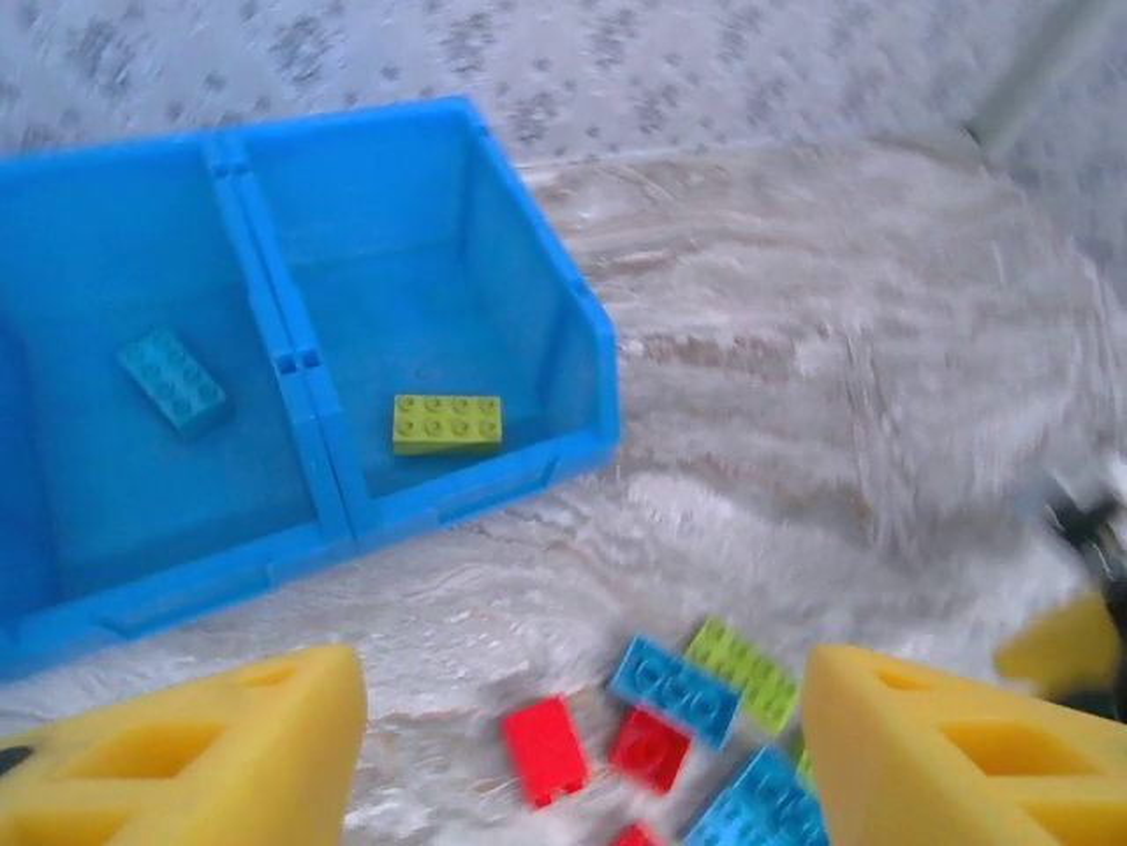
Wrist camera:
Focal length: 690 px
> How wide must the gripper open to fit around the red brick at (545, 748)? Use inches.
Roughly 1.3in.
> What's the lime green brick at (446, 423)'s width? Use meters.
0.036m or so.
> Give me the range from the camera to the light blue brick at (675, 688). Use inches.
Somewhere near 14.2in.
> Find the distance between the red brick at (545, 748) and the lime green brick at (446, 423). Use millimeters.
My estimate is 188mm.
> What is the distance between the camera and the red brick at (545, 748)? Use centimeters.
I'd estimate 32.2cm.
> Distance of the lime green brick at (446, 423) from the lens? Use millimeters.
It's about 415mm away.
